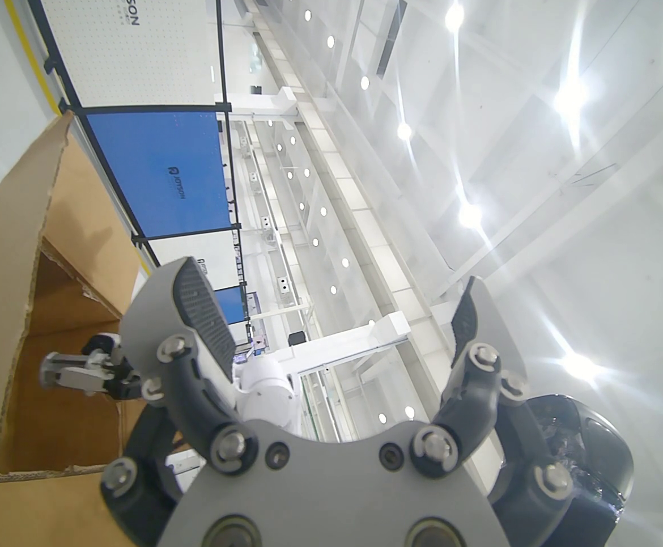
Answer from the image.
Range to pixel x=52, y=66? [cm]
155.1 centimeters.
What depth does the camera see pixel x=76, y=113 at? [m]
1.817 meters.
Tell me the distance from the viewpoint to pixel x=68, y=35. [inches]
57.2 inches.
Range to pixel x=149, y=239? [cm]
297.5 centimeters.
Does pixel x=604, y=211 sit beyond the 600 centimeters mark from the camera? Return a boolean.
False
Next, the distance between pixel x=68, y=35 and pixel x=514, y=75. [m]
4.864 meters.
